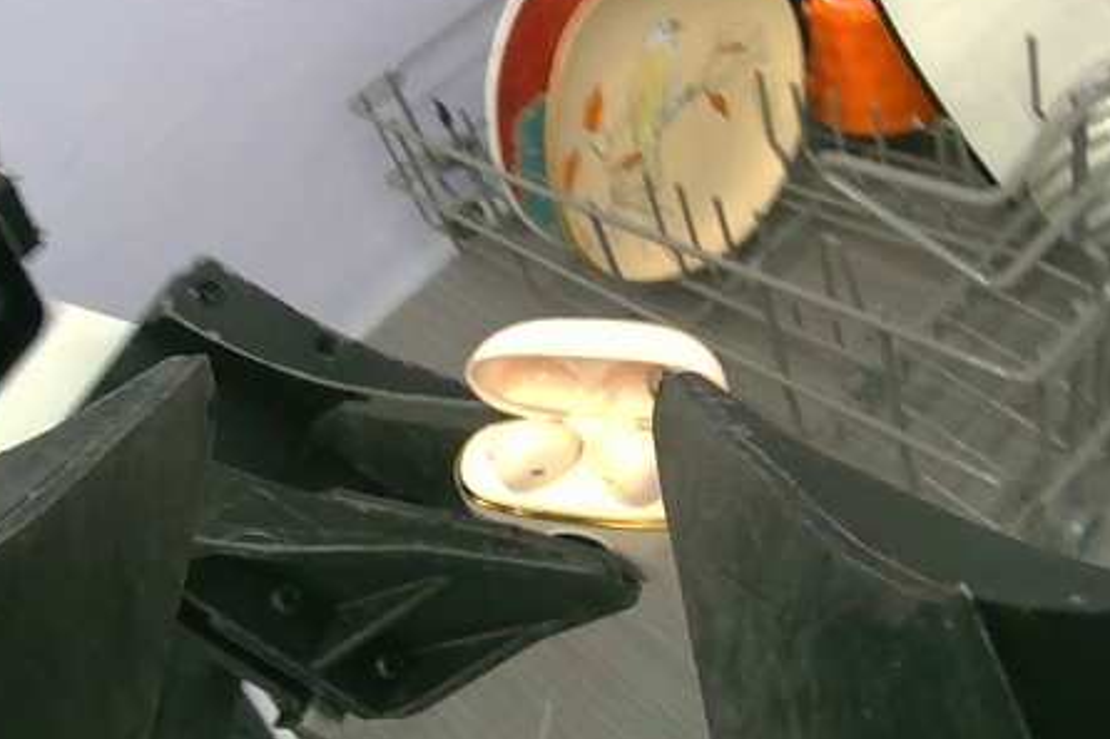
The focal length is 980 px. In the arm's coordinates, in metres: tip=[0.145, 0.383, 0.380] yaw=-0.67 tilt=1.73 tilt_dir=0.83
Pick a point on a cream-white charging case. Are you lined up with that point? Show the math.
Cream-white charging case: pixel (568, 469)
Going straight down, the gripper lands at: (548, 589)
Gap right in the picture ~ 0.010 m
Gap up in the picture ~ 0.017 m
Picture right, in the arm's axes = (cos(yaw), sin(yaw)) = (cos(-0.67), sin(-0.67)) = (0.784, -0.621)
Picture up, in the arm's axes = (-sin(yaw), cos(yaw)) = (0.621, 0.784)
Move = gap right * picture right + gap up * picture up = 0.010 * (0.784, -0.621) + 0.017 * (0.621, 0.784) = (0.018, 0.007) m
Goal = tip + move = (0.145, 0.383) + (0.018, 0.007) = (0.163, 0.390) m
Length of the move = sqrt(0.018**2 + 0.007**2) = 0.019 m
Lined up (within 0.02 m)? 0.019 < 0.02, so yes
